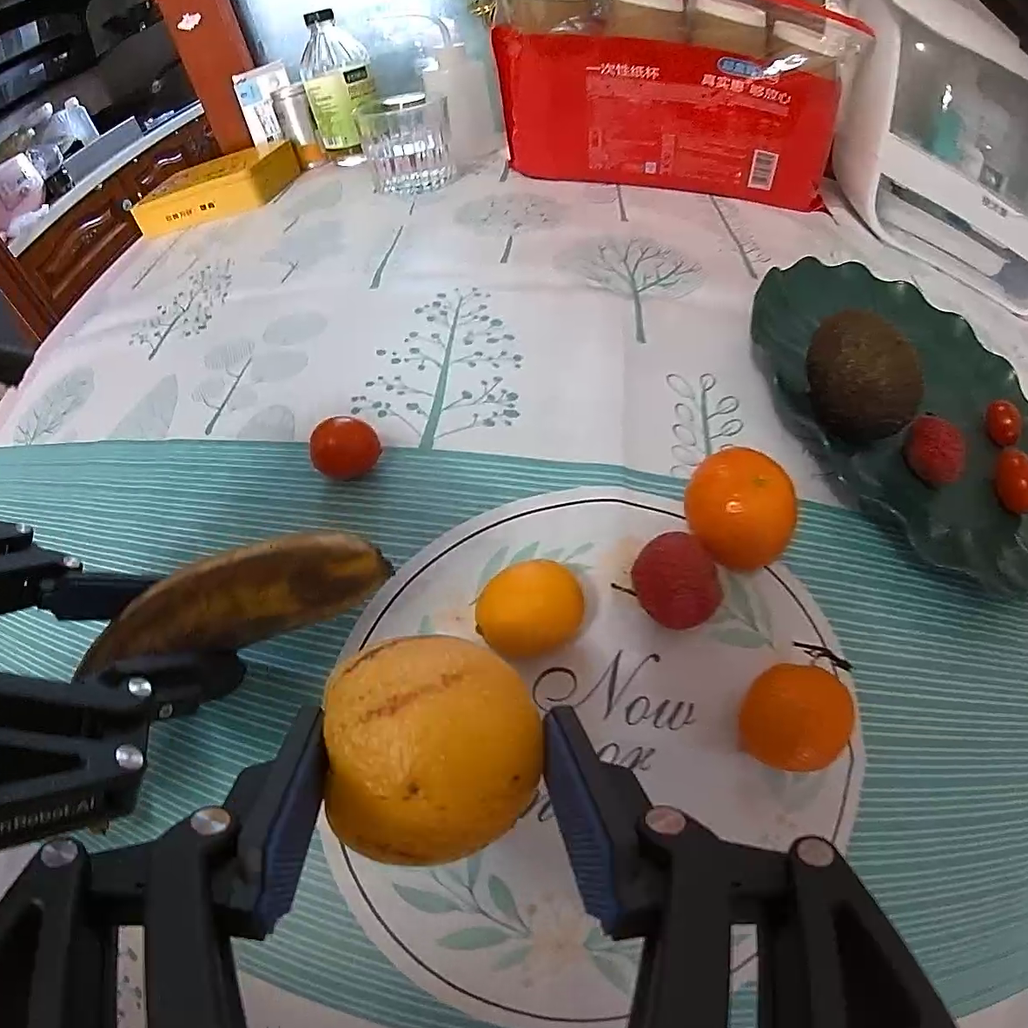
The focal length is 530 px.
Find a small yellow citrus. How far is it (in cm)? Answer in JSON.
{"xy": [530, 608], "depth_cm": 16.6}
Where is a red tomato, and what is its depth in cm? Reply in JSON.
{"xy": [345, 447], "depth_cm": 21.7}
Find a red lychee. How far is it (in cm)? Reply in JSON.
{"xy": [678, 580], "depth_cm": 16.1}
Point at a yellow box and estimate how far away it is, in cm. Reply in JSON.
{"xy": [217, 191], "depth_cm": 40.9}
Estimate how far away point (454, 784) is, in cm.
9.8
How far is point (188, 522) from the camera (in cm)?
24.2
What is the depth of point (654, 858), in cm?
7.1
